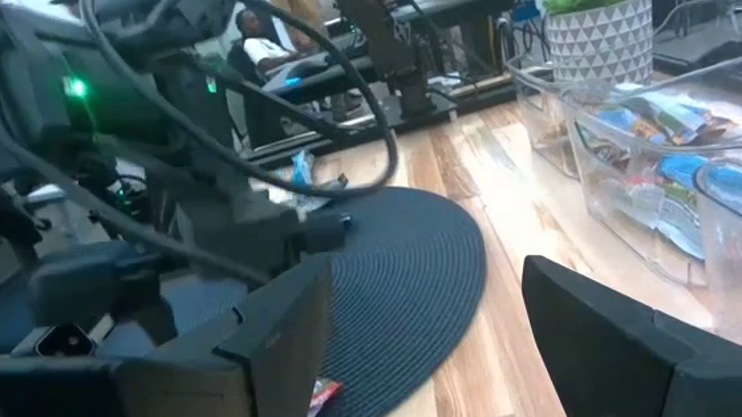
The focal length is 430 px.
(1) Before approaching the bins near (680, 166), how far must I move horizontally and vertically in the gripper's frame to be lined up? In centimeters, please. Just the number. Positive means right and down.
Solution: 22.0, 4.1
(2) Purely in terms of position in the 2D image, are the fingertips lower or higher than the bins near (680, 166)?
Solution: lower
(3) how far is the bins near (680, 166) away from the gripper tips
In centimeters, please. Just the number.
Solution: 32.1
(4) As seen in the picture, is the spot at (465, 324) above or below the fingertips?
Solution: below
